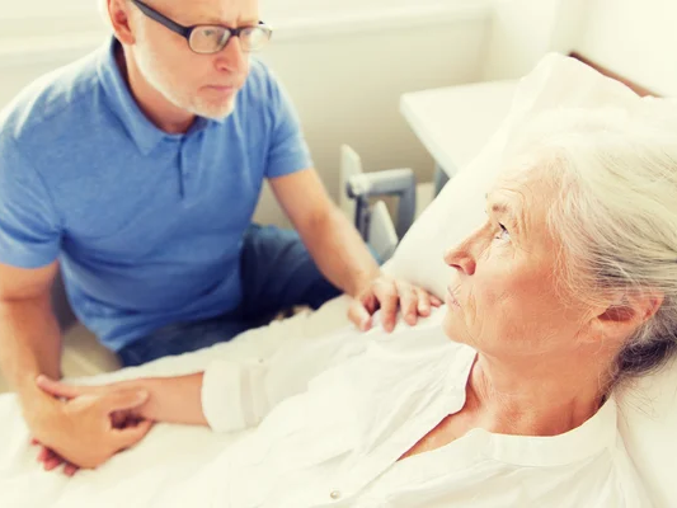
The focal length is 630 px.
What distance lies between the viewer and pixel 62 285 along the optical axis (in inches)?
61.3

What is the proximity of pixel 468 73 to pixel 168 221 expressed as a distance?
0.99m

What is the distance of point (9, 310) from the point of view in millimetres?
1123

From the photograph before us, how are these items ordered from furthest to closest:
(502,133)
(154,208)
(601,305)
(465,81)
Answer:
1. (465,81)
2. (154,208)
3. (502,133)
4. (601,305)

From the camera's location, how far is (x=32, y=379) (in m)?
1.08

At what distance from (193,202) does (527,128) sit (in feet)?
2.15

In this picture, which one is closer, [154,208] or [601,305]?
[601,305]

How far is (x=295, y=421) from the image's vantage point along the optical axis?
3.05 ft

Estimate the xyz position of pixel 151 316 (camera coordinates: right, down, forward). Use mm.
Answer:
(-400, 135, 1350)

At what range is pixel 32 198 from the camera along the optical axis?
1.05 meters

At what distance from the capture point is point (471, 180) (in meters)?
0.99

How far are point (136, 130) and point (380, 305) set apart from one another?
0.52m

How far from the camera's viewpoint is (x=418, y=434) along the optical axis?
846 mm

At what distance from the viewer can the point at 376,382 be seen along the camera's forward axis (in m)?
0.92

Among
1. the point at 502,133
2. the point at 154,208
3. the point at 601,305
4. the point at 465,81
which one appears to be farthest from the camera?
the point at 465,81

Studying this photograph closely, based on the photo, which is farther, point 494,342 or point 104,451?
point 104,451

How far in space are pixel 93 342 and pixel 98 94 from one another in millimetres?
627

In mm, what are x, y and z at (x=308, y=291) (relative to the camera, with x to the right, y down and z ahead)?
(-73, 90, 1507)

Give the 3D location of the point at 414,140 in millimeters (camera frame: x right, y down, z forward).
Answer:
(221, -329, 1817)

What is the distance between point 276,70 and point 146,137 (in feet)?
1.86

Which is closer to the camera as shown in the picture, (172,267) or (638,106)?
(638,106)

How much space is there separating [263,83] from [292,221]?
30 centimetres

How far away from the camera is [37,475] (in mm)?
997
